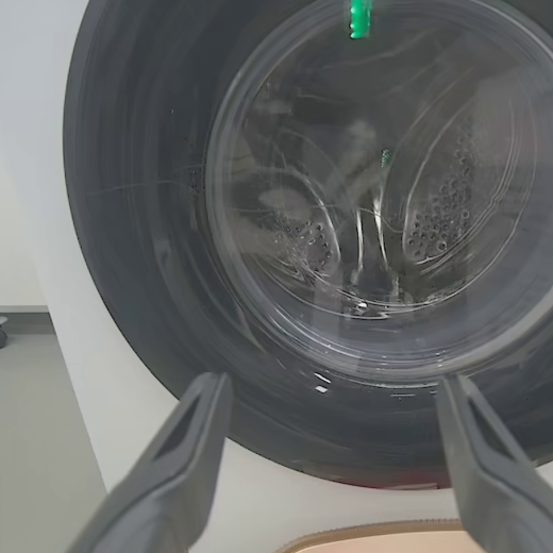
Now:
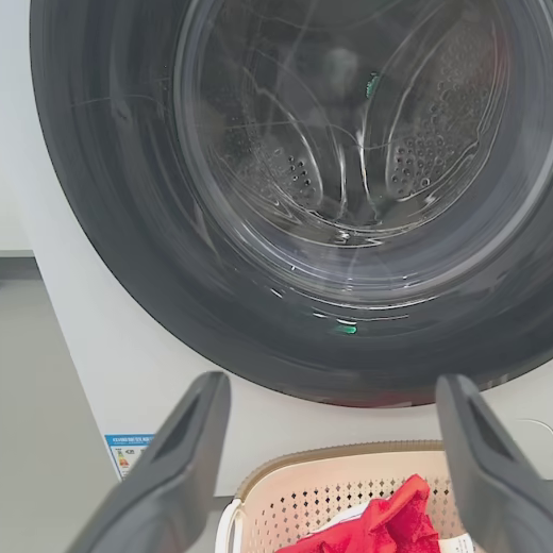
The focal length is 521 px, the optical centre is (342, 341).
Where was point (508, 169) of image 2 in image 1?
[536, 244]
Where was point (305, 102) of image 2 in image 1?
[331, 178]
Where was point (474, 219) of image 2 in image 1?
[501, 293]
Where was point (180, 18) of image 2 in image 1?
[210, 100]
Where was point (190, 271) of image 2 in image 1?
[213, 347]
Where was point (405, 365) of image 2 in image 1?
[432, 442]
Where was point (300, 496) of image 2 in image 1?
out of view
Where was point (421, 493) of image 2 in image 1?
out of view
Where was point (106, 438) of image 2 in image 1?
hidden
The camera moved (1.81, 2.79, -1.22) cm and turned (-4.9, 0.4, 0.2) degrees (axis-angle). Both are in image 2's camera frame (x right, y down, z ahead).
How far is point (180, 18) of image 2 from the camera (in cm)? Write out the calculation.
Match in image 1: (210, 100)
Lens distortion: too large to triangulate
Depth ≈ 36.6 cm
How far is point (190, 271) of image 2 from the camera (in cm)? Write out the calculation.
Match in image 1: (213, 347)
Lens distortion: small
With the camera's turn undone = (213, 347) rotated by (4.9, -0.4, -0.2) degrees = (209, 303)
Shift in y = 303 - 271 = 32 px
Pixels from centre = 303 - 341 = -38 px
Depth = (focal length · move down - pixels from centre · move ahead) / shift = (521 · 2.79 - (-38) · (-1.22)) / 32 = (1453.59 - 46.36) / 32 = 1407.23 / 32 = 44.0 cm
